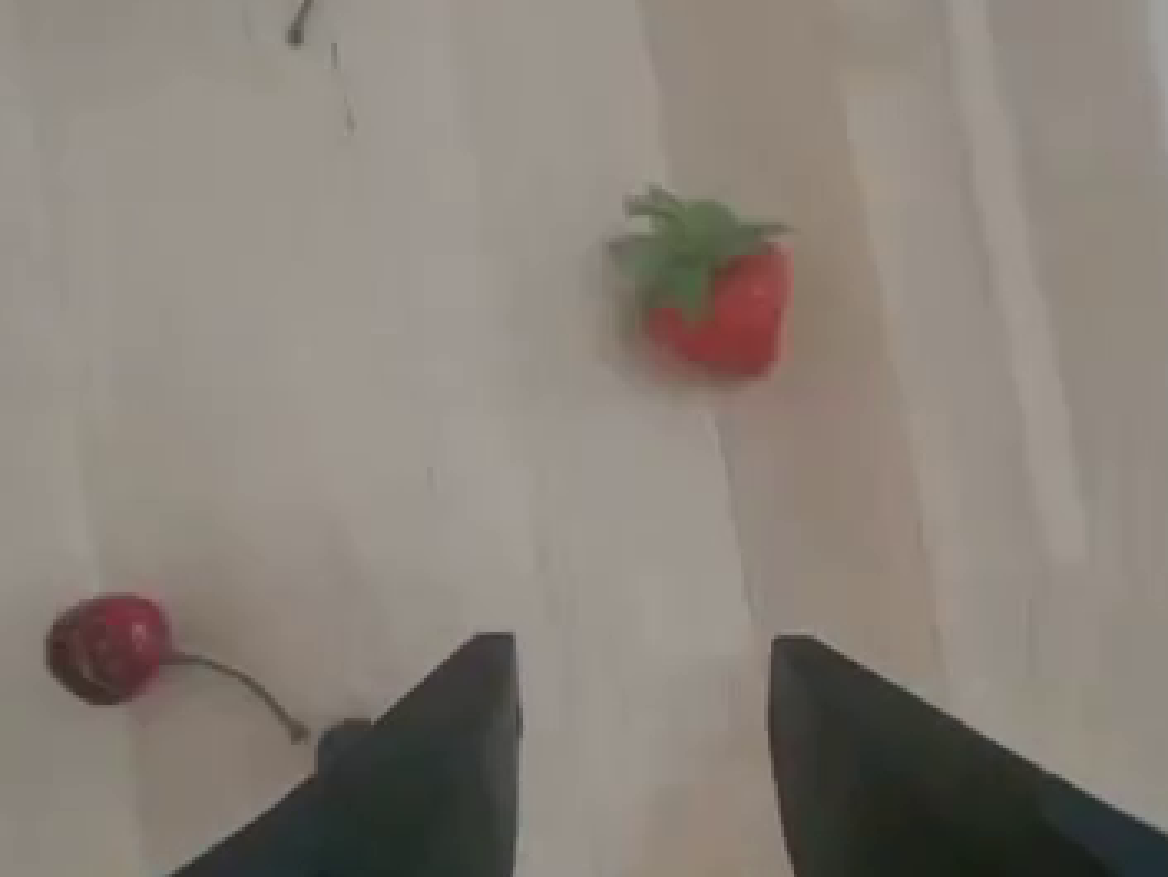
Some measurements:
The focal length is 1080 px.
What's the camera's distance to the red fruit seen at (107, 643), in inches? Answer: Approximately 8.2 inches.
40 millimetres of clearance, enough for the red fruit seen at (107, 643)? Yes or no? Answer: Yes.
